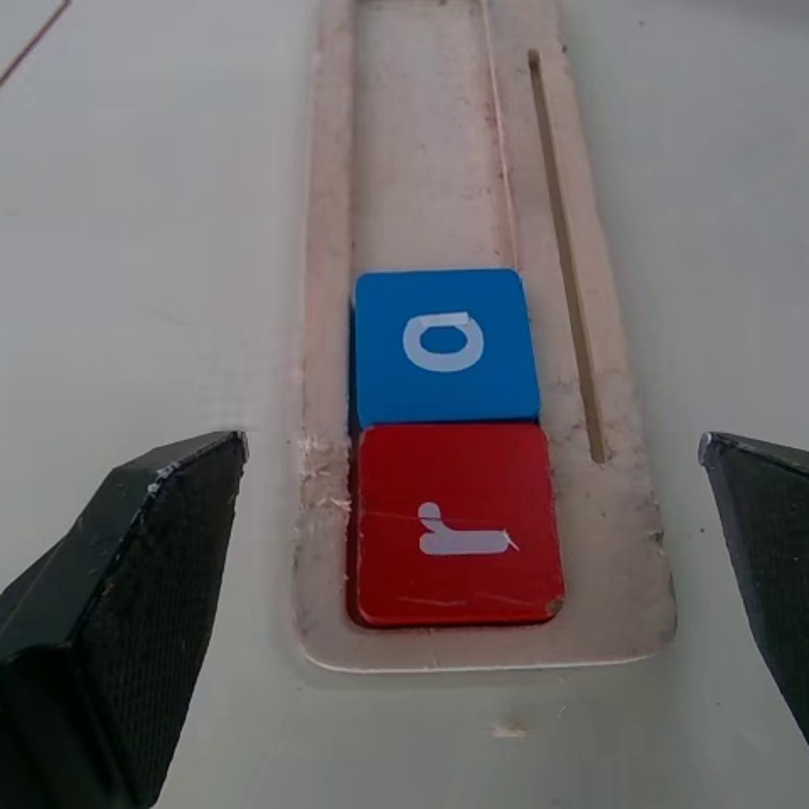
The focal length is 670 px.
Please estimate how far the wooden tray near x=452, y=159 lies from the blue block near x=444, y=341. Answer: Roughly 0.050 m.
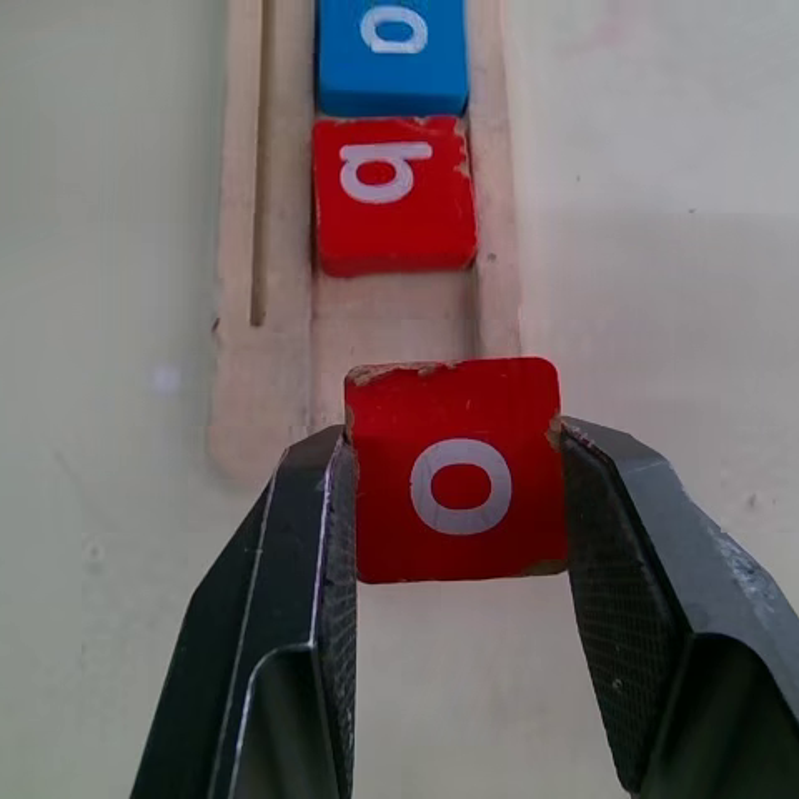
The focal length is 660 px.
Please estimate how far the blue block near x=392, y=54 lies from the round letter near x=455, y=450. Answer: Roughly 0.090 m.
